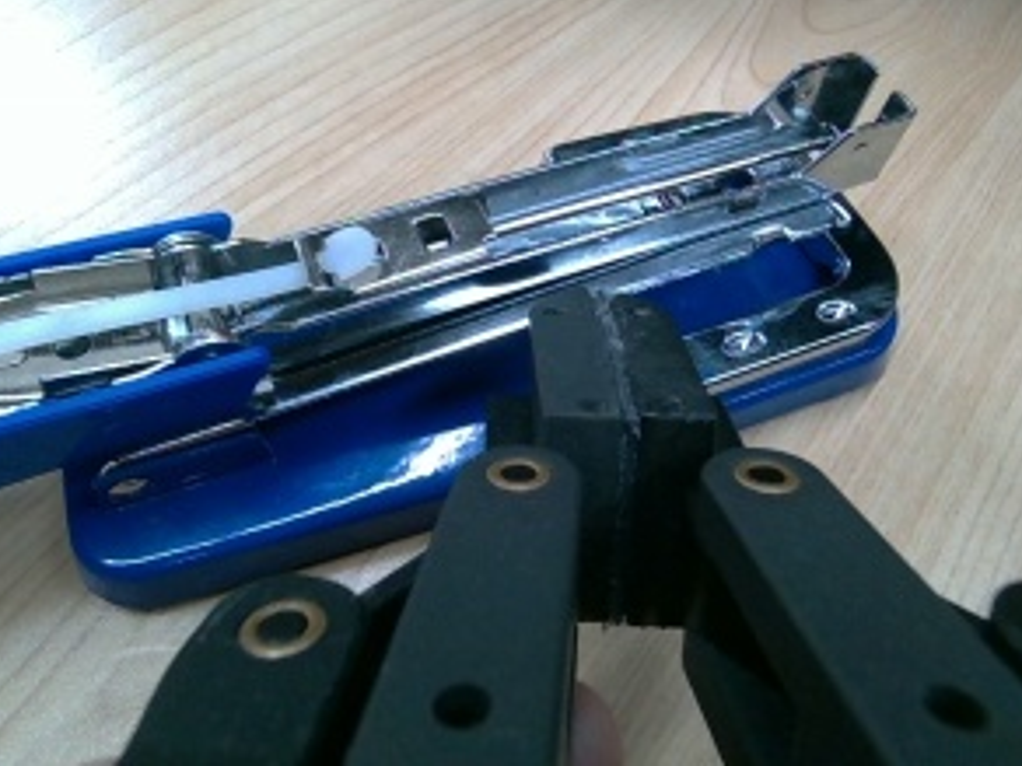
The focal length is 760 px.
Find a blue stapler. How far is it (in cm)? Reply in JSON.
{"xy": [246, 383], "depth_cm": 9.1}
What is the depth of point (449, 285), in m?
0.103
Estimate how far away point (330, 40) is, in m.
0.176
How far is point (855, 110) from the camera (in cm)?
11.8
